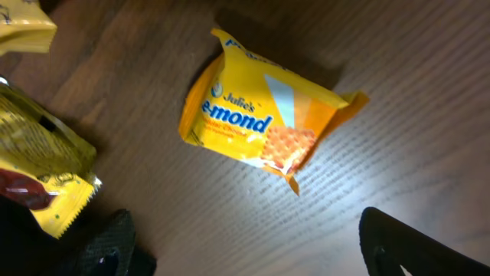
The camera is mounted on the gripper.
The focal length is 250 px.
I need the distance from the fingertips to the yellow Le-mond packet at pixel (261, 115). No need to be exact. around 5 centimeters
